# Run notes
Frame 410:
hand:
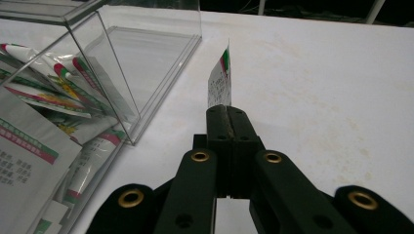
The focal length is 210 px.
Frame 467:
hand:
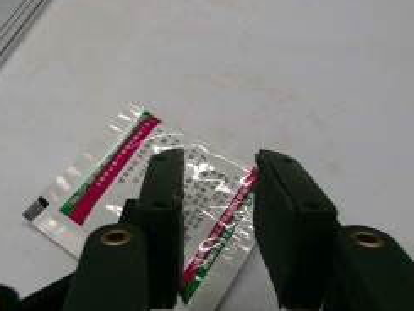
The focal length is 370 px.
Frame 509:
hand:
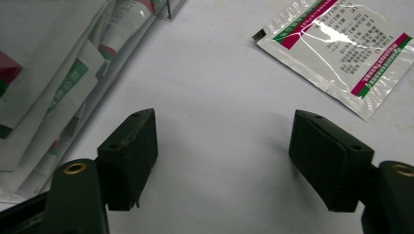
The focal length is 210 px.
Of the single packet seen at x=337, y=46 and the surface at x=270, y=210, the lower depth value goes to the surface at x=270, y=210.
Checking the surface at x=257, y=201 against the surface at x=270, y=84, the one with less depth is the surface at x=257, y=201.
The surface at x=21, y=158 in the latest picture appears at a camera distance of 0.082 meters.
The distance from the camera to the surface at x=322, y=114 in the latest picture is 0.120 meters.
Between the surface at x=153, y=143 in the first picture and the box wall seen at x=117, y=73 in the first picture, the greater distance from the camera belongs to the surface at x=153, y=143 in the first picture.
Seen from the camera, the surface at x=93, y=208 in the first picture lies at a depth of 0.153 meters.
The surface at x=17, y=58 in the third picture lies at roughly 0.066 meters from the camera.
